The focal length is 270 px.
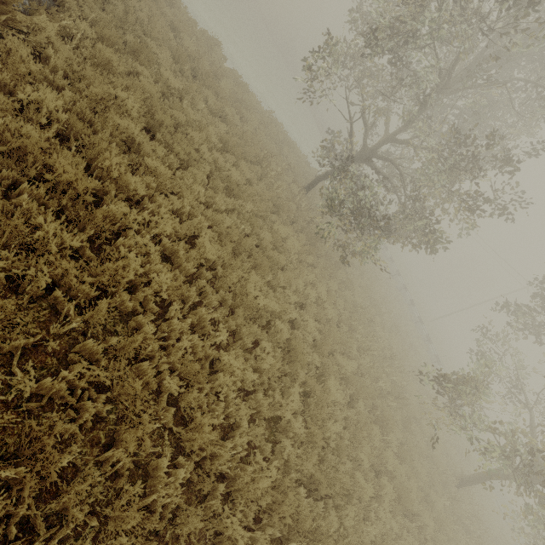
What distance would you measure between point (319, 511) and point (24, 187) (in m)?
7.64

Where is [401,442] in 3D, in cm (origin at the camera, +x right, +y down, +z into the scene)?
(506, 666, 1068)

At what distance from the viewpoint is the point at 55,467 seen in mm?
2746

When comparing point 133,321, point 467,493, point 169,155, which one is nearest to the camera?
point 133,321

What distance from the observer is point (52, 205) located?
154 inches

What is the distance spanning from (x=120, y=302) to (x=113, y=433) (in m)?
1.76

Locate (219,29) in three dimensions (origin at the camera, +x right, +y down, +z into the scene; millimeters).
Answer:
(-4343, -19837, 22234)

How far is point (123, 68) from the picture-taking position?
648 centimetres

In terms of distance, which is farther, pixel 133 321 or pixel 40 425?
pixel 133 321

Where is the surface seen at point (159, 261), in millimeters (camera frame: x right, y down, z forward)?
(-2027, -191, 4895)

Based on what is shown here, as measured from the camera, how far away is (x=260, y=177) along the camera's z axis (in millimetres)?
12102

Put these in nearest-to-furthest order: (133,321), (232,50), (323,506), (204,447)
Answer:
(204,447) < (133,321) < (323,506) < (232,50)

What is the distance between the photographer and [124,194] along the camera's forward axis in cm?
516

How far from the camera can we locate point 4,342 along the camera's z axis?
10.0ft

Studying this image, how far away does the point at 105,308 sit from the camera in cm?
367

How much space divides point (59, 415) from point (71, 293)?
4.96 ft

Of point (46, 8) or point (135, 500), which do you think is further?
point (46, 8)

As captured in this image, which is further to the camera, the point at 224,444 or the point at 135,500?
the point at 224,444

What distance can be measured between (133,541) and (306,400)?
187 inches

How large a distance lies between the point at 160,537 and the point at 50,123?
6652 mm

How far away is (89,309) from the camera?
3.94m

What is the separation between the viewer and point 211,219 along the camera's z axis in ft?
23.1

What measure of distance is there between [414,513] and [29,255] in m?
11.6
